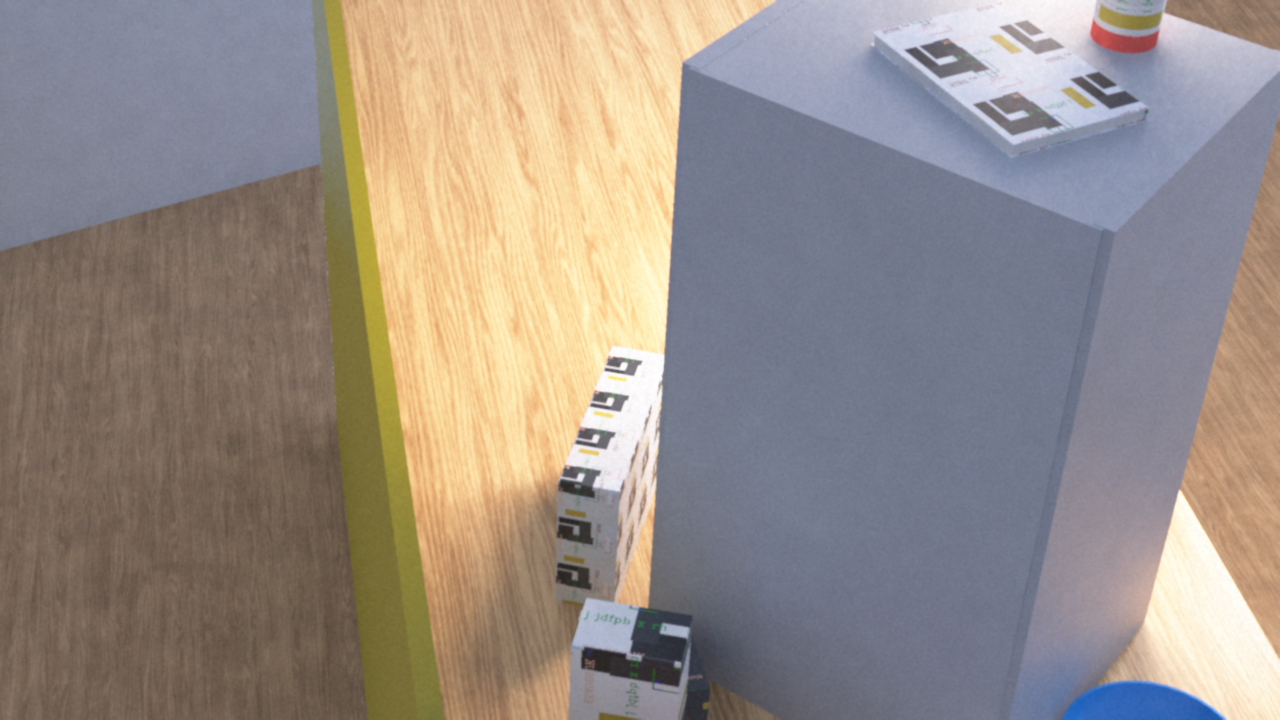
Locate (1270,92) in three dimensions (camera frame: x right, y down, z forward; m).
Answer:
(0.489, -0.207, 1.615)

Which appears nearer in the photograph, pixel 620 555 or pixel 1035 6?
pixel 1035 6

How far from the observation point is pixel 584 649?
1.714m

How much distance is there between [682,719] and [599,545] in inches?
8.12

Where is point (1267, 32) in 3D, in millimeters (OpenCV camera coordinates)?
(1453, -758, 4822)

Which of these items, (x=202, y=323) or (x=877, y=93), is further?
(x=202, y=323)

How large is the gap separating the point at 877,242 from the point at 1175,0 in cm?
363.7

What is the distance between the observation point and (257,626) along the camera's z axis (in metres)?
3.157

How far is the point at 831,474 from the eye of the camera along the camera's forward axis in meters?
1.695

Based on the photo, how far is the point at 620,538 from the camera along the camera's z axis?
194.5 cm

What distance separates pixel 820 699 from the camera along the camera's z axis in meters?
1.839

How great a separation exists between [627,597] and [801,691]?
228 mm

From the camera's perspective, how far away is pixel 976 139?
1.511 m

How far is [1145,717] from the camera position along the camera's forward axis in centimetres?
189.0

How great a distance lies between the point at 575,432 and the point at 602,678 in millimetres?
505

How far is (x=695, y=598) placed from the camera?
1876 mm

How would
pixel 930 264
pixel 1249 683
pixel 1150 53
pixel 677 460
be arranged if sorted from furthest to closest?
pixel 1249 683 > pixel 677 460 > pixel 1150 53 > pixel 930 264
